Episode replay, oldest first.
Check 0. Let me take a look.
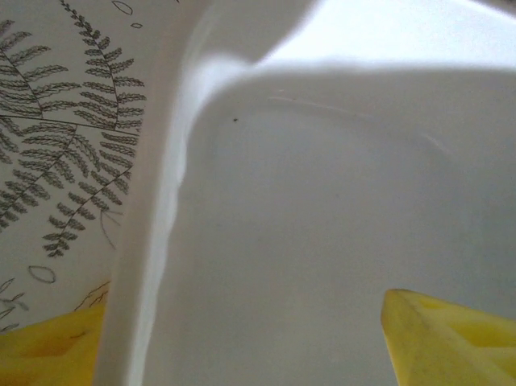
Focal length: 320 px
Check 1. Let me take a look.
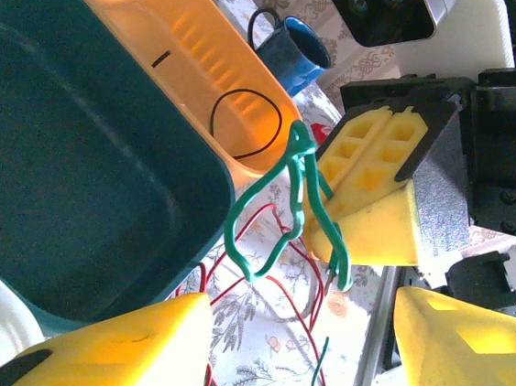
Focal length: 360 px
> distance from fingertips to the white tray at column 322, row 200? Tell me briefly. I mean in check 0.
66 millimetres.
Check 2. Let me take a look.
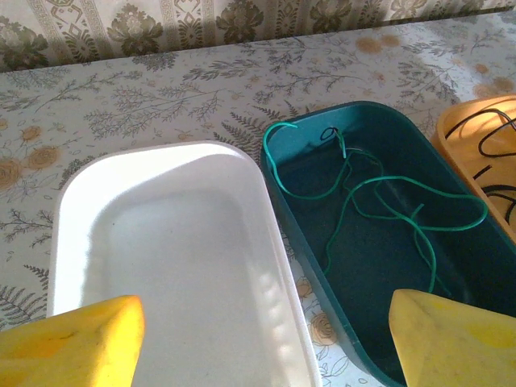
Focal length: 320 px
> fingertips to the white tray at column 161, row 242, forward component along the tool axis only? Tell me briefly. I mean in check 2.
Estimated 175 millimetres.
